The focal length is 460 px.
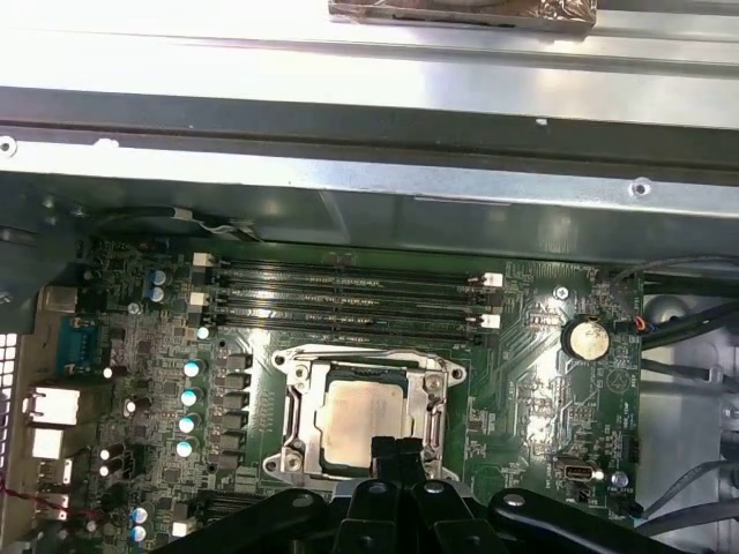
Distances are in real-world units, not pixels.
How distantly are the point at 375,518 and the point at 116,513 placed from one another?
20.9 cm

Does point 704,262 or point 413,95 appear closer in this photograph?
point 704,262

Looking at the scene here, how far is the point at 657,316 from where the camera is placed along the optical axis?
25.3cm

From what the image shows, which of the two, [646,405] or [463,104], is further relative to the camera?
[463,104]

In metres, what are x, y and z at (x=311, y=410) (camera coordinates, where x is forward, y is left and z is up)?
(0.236, 0.029, -0.066)

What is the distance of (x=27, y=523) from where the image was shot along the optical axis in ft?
0.733

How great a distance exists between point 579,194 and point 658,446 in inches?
8.67

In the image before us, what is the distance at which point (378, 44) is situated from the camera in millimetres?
280

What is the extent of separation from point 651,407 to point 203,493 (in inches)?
9.72

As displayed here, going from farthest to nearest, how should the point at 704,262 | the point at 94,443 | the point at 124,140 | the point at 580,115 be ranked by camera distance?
the point at 580,115 → the point at 94,443 → the point at 704,262 → the point at 124,140

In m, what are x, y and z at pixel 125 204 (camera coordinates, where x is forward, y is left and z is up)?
(0.191, 0.101, 0.032)

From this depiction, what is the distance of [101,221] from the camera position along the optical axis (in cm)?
19.1

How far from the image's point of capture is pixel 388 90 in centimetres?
27.9

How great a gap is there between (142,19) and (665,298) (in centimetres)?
35.5

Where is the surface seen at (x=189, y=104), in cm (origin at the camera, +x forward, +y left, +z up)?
(9.9, 3.9, 3.9)

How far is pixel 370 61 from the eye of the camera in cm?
28.0

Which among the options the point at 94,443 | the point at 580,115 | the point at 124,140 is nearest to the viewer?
the point at 124,140

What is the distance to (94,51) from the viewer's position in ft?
0.926

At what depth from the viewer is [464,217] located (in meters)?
0.169

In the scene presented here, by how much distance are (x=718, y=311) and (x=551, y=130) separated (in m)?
0.218

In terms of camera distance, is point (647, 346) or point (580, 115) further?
point (580, 115)

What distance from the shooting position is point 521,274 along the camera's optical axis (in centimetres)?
24.3

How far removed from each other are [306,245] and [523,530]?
0.177 metres
